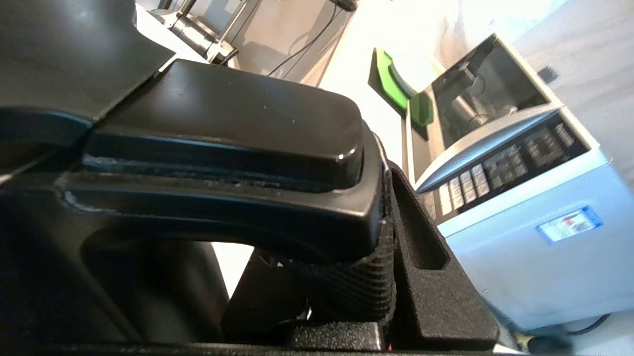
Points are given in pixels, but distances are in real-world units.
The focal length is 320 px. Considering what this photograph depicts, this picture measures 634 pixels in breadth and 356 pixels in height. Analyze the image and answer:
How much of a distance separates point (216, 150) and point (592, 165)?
1.527 feet

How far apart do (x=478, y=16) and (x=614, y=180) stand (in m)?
1.094

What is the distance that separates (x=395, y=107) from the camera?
2.834 ft

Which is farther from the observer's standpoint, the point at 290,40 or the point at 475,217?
the point at 290,40

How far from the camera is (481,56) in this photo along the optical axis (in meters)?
0.674

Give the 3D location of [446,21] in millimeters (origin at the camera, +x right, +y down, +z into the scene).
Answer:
(505, -635, 1273)

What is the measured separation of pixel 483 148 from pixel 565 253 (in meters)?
0.194

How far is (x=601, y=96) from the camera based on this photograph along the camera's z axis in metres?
0.809

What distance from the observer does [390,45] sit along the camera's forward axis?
109.5 centimetres

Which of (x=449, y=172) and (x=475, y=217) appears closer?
(x=475, y=217)

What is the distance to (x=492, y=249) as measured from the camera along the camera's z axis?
495 mm

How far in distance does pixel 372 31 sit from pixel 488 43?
46.4 centimetres

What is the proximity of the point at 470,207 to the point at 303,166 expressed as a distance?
17.95 inches

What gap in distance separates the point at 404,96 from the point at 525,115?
1.512ft

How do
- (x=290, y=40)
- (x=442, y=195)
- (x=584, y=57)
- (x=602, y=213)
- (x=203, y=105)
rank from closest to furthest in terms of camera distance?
(x=203, y=105) < (x=602, y=213) < (x=442, y=195) < (x=584, y=57) < (x=290, y=40)

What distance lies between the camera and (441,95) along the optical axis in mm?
715

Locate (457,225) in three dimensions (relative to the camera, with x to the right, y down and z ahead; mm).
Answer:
(205, 68, 475)

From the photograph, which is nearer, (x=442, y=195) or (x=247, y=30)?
(x=442, y=195)

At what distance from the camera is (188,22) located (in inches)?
41.49

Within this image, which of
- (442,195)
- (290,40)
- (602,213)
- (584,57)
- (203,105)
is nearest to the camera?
(203,105)

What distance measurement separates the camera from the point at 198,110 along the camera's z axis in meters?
0.060

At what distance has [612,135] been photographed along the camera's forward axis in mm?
732

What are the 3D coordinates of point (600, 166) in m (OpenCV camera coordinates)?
(0.329, -0.016, 0.372)
